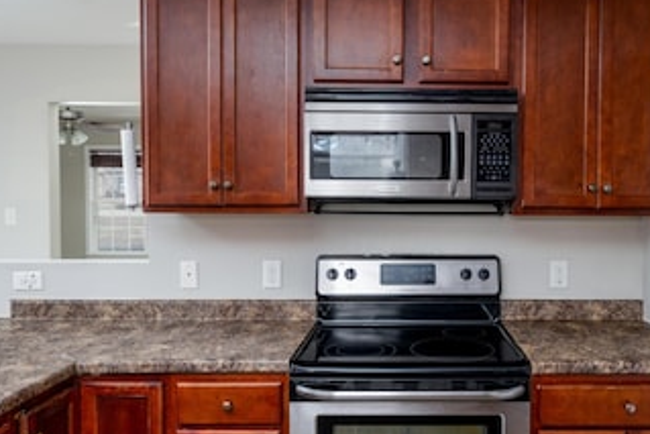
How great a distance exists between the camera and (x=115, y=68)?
463cm

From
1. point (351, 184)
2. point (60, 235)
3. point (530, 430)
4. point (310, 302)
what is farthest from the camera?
point (60, 235)

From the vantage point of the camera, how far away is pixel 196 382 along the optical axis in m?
1.91

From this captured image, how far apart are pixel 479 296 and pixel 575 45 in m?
1.07

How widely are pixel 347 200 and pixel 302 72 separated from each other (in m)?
0.50

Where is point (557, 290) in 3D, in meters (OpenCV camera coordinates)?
(1.02, 0.32, 2.33)

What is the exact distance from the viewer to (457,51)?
6.66ft

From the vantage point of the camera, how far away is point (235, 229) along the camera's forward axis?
8.24 feet

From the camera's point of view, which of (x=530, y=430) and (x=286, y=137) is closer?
(x=530, y=430)

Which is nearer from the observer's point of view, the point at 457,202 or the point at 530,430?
the point at 530,430

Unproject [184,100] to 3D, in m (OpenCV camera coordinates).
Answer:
(-0.49, -0.43, 2.18)

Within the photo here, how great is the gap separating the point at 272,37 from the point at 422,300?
119cm

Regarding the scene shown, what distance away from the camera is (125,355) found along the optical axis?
2.00 m

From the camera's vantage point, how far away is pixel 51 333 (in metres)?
2.38

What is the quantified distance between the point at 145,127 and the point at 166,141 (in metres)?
0.09

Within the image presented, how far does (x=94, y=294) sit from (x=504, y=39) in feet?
6.50

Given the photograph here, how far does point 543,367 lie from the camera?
174cm

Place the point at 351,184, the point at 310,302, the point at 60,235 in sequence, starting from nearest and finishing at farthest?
the point at 351,184, the point at 310,302, the point at 60,235

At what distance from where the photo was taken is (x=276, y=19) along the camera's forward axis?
2.12 m

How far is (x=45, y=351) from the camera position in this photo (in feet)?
6.89

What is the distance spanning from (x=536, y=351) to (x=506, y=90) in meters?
0.94

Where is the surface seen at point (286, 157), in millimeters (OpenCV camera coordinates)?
(-126, -221, 2141)

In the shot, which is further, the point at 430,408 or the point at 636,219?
the point at 636,219
